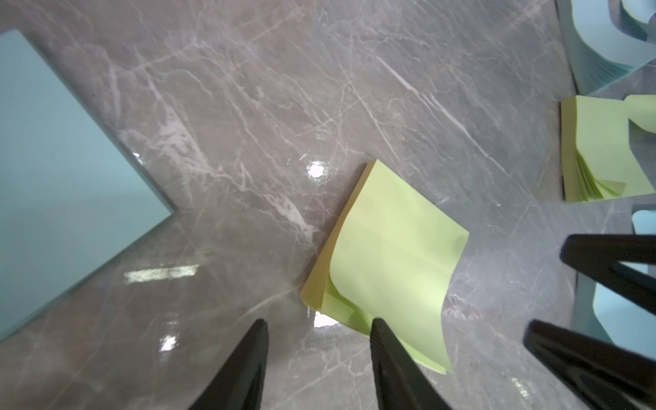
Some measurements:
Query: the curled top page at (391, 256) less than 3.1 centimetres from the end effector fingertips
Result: no
